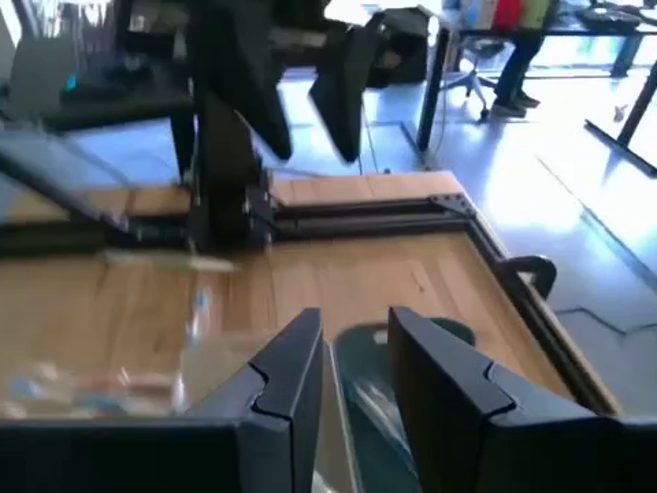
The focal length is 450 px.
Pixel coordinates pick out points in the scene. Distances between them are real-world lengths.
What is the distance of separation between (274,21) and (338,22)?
0.134 ft

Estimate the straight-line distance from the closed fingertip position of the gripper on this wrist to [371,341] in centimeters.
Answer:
34.7

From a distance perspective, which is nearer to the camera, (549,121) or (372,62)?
(372,62)

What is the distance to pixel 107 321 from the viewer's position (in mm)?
521

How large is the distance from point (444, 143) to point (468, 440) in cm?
292.1

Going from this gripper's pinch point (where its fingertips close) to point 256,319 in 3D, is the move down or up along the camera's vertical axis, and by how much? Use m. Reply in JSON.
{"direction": "down", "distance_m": 0.071}

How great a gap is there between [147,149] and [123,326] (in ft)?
7.427

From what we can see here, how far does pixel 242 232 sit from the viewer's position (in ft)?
2.066

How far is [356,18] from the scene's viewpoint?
0.271m

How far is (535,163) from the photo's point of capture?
2655 millimetres

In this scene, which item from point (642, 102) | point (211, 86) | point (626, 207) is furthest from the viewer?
point (642, 102)

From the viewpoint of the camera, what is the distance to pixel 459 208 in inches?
27.79

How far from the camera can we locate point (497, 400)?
63 millimetres

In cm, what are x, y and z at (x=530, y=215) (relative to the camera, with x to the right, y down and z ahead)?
(100.9, -15.4, 222.7)

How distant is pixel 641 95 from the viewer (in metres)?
2.673

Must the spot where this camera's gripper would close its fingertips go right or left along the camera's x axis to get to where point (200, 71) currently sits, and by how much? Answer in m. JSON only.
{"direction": "left", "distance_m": 0.079}

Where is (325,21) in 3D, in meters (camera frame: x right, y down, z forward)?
(-0.002, -0.134, 0.261)

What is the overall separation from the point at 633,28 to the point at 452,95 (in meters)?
1.351

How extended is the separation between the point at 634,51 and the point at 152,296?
4.304m

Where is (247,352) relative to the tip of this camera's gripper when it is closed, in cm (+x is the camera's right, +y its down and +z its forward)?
(-8.6, 8.2, 31.0)

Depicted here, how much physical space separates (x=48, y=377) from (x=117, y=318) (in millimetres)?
96

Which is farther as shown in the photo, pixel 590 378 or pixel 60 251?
pixel 60 251

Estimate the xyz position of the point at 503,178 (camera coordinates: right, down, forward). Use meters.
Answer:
(0.977, -0.380, 2.494)

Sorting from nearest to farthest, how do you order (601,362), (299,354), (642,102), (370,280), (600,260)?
1. (299,354)
2. (370,280)
3. (601,362)
4. (600,260)
5. (642,102)

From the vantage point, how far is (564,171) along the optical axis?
102.09 inches

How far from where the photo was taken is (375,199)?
0.736 meters

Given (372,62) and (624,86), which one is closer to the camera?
(372,62)
